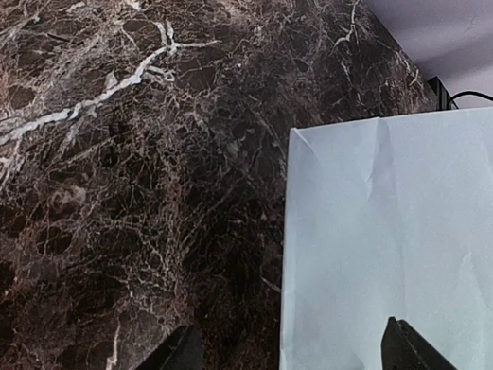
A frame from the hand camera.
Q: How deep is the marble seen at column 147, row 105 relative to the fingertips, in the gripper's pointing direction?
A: 129 millimeters forward.
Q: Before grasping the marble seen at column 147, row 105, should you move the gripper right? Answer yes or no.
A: no
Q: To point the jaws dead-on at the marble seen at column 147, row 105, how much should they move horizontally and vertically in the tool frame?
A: 92 millimeters left, then 46 millimeters up.
